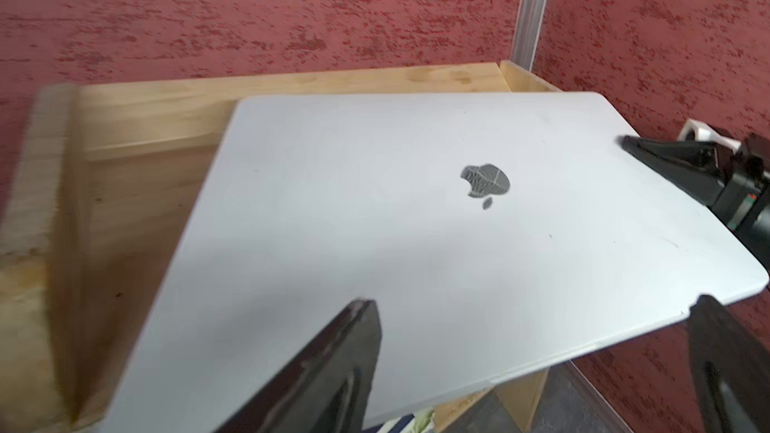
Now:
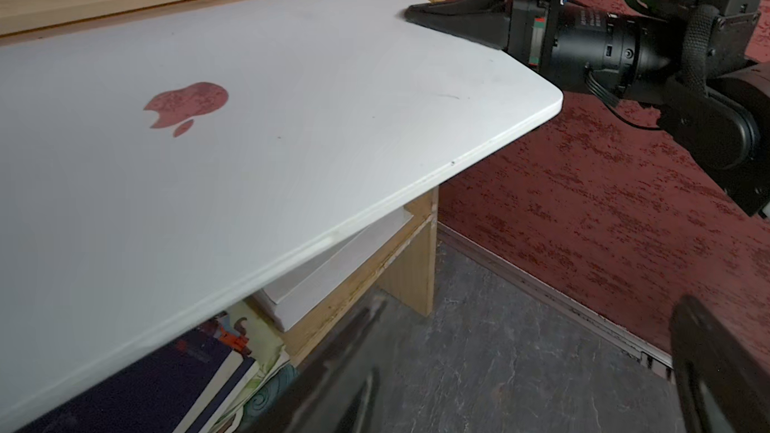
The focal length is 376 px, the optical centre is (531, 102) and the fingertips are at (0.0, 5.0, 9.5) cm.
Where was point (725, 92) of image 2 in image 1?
out of view
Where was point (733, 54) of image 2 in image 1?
out of view
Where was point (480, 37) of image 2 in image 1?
[690, 189]
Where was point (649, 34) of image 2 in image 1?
out of view
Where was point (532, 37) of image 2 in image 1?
[739, 207]
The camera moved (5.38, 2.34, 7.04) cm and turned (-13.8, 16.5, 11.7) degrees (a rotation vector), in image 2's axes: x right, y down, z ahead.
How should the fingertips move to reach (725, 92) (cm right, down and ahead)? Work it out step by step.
Same point in image 1: out of view, so can't triangulate
Estimated depth ≈ 19.2 cm
Right of the camera = (x - centre x) × depth / focal length = (725 - 531) × 19.2 / 376 = 9.9 cm
Down from the camera = (y - centre y) × depth / focal length = (92 - 102) × 19.2 / 376 = -0.5 cm
Offset = (right, down, depth) - fingertips = (9.9, -0.5, 19.2) - (0.0, 5.0, 9.5) = (9.9, -5.5, 9.7) cm
Would the fingertips close on that exact spot? no
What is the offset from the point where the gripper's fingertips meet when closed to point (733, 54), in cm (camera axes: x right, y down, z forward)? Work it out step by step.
Same point in image 1: out of view, so can't triangulate
Estimated depth ≈ 22.2 cm
Right of the camera ≈ 12.0 cm
Down from the camera ≈ -2.7 cm
Offset = (right, down, depth) - fingertips = (12.0, -2.7, 22.2) - (0.0, 5.0, 9.5) = (12.0, -7.7, 12.7) cm
Would the fingertips close on that exact spot? no
